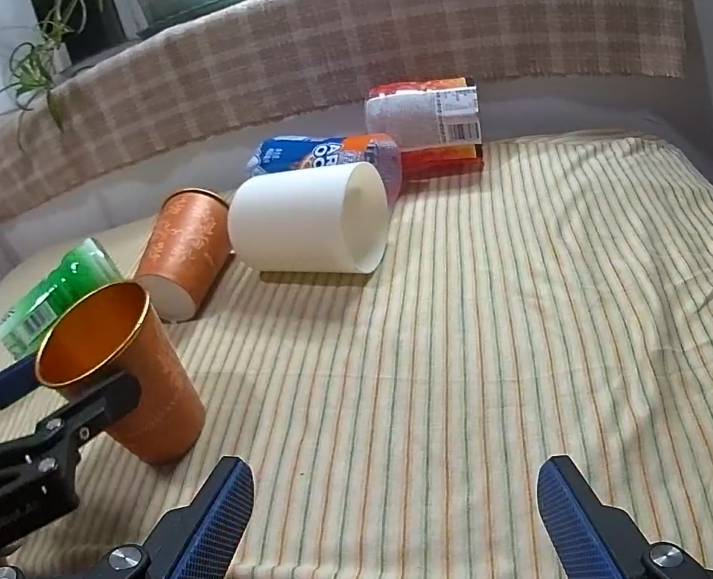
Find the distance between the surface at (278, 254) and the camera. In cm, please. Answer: 31.0 centimeters.
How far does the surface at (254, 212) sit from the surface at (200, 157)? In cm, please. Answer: 24.5 centimeters.
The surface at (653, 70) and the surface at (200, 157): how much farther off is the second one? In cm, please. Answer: 13.3 centimeters.
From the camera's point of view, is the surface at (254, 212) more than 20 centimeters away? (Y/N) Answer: Y.
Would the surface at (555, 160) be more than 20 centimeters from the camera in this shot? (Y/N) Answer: Y.
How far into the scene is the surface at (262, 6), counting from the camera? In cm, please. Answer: 38.7 centimeters.
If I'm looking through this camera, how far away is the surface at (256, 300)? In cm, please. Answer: 32.5 centimeters.
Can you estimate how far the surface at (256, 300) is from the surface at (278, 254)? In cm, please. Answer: 3.8 centimeters.
